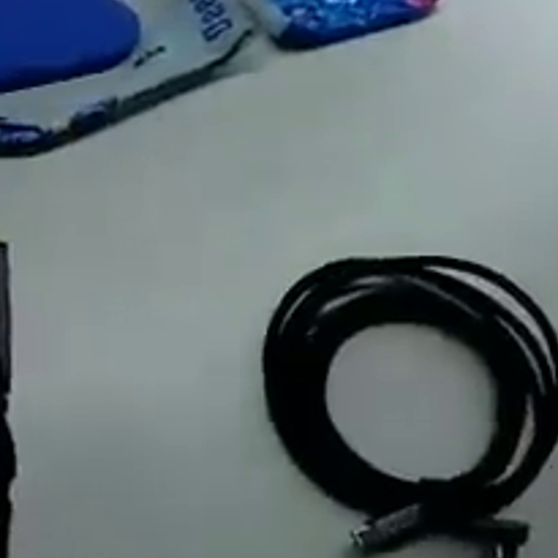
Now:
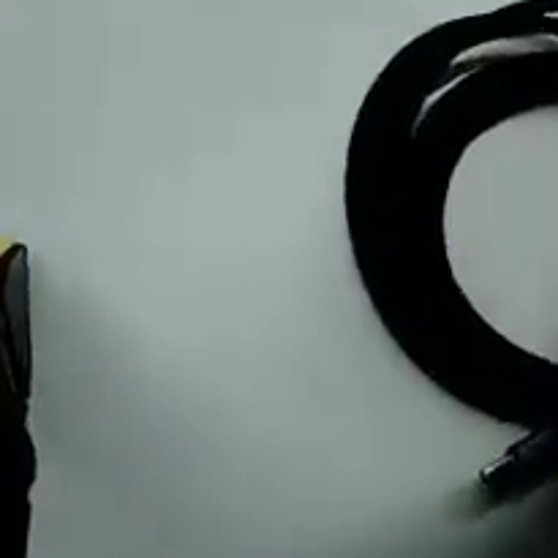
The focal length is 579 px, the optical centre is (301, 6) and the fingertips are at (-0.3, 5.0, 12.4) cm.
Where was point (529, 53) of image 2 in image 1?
[400, 292]
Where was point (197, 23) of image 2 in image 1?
[150, 256]
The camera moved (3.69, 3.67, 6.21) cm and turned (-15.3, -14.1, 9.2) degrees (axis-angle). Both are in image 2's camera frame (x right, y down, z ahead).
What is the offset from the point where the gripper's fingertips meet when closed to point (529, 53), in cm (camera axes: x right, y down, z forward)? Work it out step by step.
Match in image 1: (400, 292)
Lens distortion: too large to triangulate
Estimated depth ≈ 14.8 cm
Right of the camera ≈ 6.2 cm
Down from the camera ≈ 1.3 cm
From the fingertips = (right, down, depth) - fingertips = (6.2, 1.3, 14.8) - (-0.3, 5.0, 12.4) = (6.5, -3.7, 2.4) cm
Between the fingers? no
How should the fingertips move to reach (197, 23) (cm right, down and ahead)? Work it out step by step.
Match in image 1: (150, 256)
Lens distortion: too large to triangulate
Estimated depth ≈ 16.3 cm
Right of the camera = (x - centre x) × depth / focal length = (197 - 301) × 16.3 / 579 = -2.9 cm
Down from the camera = (y - centre y) × depth / focal length = (23 - 6) × 16.3 / 579 = 0.5 cm
From the fingertips = (right, down, depth) - fingertips = (-2.9, 0.5, 16.3) - (-0.3, 5.0, 12.4) = (-2.6, -4.5, 3.9) cm
Between the fingers? no
